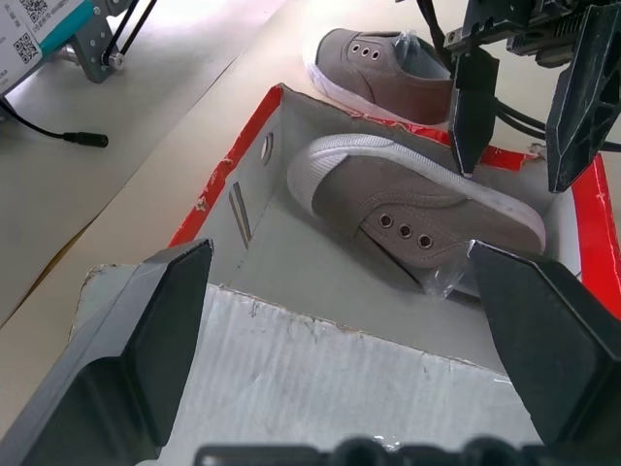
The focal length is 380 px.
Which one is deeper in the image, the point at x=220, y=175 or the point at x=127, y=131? point at x=127, y=131
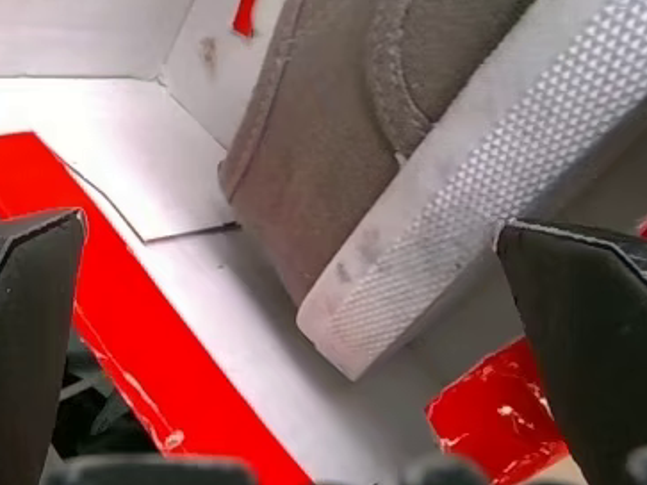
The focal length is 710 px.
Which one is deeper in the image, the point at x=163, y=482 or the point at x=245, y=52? point at x=245, y=52
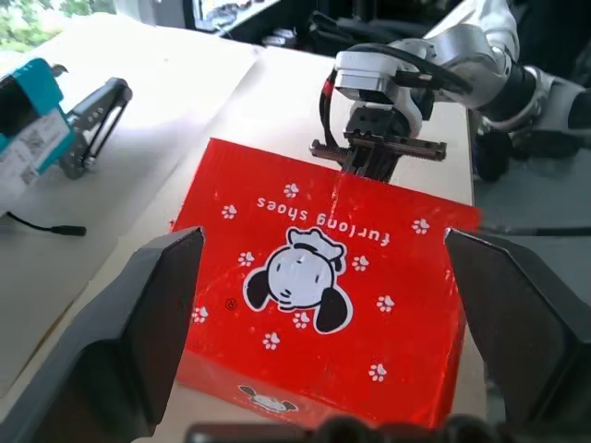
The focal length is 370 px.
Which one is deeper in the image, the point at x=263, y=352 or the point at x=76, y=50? point at x=76, y=50
